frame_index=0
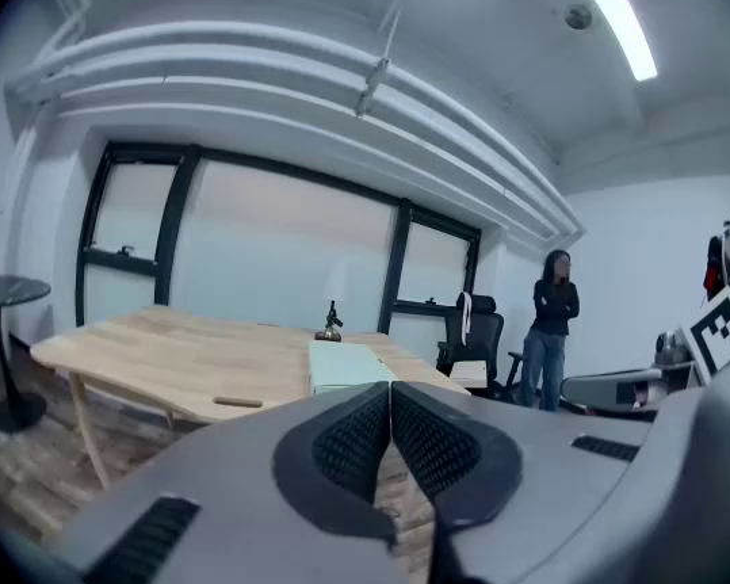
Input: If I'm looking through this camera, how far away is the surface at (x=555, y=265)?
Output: 3.9 feet.
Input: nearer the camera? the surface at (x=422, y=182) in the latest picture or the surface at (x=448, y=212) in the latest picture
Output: The surface at (x=422, y=182) in the latest picture.
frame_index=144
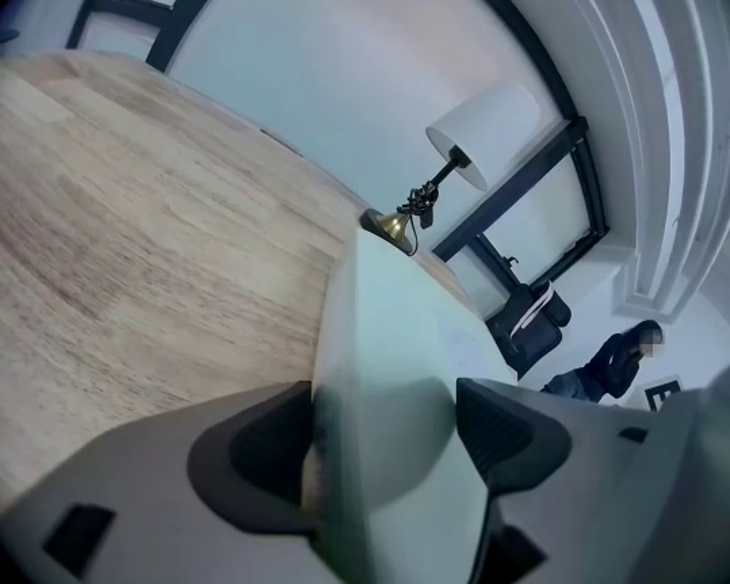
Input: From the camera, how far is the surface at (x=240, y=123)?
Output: 1.0 feet.
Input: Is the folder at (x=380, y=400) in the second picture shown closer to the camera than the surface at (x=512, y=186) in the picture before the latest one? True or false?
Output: True.
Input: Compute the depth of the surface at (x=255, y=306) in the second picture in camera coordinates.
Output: 0.4 feet.
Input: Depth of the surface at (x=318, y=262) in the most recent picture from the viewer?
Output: 0.7 feet.
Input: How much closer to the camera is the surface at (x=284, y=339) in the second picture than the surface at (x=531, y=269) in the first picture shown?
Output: 5.5 feet.
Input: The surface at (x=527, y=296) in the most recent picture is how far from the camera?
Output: 3.3 feet.
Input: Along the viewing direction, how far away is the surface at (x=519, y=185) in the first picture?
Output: 3.8 feet.
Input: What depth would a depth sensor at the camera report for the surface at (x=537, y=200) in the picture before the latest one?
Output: 4.2 feet.
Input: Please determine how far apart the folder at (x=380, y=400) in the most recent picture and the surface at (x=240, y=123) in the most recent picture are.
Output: 1.7 feet.
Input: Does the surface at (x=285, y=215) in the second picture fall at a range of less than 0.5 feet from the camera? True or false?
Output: False.
